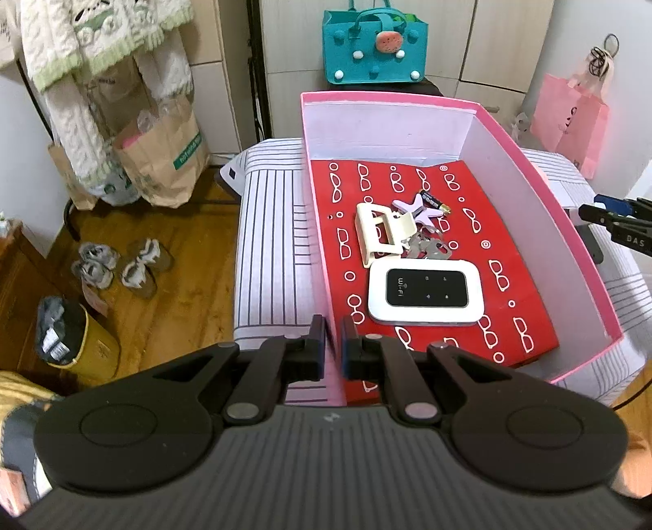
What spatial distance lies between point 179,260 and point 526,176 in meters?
1.150

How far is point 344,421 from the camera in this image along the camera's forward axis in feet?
0.185

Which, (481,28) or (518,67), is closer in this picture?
(481,28)

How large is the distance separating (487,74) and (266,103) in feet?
2.875

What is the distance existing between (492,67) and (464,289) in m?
1.132

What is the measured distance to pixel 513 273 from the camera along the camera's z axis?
0.257 meters

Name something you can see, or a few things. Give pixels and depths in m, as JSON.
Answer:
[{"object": "red patterned liner", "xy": [509, 253], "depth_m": 0.271}, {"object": "WiFi router", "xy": [426, 294], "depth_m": 0.245}, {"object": "star tag", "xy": [419, 208], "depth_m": 0.302}, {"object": "cream clip", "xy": [377, 232], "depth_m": 0.269}]

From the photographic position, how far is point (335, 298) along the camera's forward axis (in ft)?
0.850

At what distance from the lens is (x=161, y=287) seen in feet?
3.339

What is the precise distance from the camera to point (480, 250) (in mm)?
279

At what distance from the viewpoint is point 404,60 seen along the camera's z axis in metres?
0.755

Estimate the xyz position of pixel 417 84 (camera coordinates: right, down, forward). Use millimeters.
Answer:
(280, -534, 846)

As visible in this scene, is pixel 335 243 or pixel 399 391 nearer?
pixel 399 391

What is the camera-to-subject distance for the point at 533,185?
0.771 feet

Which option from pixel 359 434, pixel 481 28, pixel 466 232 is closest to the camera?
pixel 359 434

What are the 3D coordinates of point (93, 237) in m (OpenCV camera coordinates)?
(-1.122, -0.068, 1.136)

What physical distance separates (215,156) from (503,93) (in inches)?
51.82

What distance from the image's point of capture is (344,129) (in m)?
0.317
